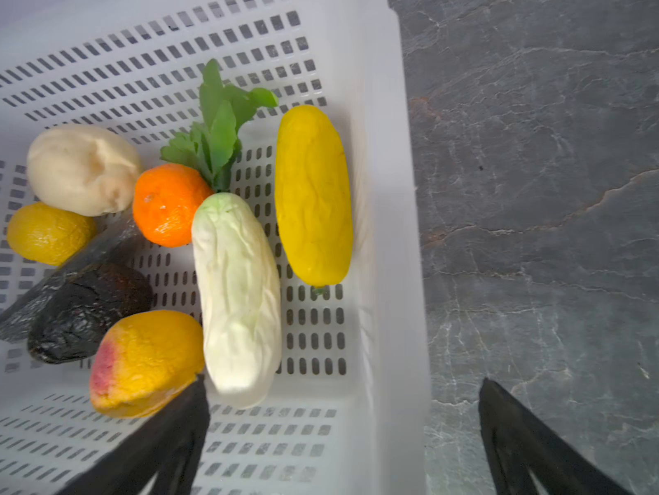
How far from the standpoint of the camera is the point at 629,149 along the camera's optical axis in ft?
0.535

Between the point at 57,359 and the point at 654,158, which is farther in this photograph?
the point at 57,359

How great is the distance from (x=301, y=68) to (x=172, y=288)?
0.597ft

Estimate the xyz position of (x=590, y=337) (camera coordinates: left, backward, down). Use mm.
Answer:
(-156, -159, 50)

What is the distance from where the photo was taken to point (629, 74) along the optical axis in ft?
0.551

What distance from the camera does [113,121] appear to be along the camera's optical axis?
22.3 centimetres

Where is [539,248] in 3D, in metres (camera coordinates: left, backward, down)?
(-0.135, -0.171, 0.000)

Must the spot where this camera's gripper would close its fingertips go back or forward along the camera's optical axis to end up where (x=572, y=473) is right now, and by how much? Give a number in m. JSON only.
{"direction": "back", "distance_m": 0.037}

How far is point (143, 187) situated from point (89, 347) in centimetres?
10.5

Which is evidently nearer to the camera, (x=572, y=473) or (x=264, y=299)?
(x=572, y=473)

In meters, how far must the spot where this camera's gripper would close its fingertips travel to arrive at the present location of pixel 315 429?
0.083

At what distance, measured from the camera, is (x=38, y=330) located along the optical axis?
0.194 meters

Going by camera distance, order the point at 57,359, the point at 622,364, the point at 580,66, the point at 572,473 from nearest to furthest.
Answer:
the point at 572,473 → the point at 622,364 → the point at 580,66 → the point at 57,359

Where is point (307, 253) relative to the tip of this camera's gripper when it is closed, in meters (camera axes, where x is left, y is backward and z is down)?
(0.016, -0.062, -0.044)

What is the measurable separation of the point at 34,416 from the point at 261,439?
17.3 cm

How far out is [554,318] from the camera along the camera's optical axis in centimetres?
16.5

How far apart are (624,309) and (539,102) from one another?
13.3cm

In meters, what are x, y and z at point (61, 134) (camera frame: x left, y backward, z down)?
(0.191, -0.206, -0.076)

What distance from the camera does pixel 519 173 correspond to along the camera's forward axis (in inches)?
7.07

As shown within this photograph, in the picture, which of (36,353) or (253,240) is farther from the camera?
(36,353)

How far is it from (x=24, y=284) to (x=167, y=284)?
109mm

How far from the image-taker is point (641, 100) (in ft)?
0.539

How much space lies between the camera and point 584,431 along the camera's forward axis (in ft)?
0.508

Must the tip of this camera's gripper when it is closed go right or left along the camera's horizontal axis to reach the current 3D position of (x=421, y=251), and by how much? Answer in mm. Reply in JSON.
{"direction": "right", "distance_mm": 61}

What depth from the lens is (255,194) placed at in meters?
0.231

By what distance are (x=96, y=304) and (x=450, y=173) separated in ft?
0.842

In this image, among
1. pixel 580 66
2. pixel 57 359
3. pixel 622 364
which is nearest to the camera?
pixel 622 364
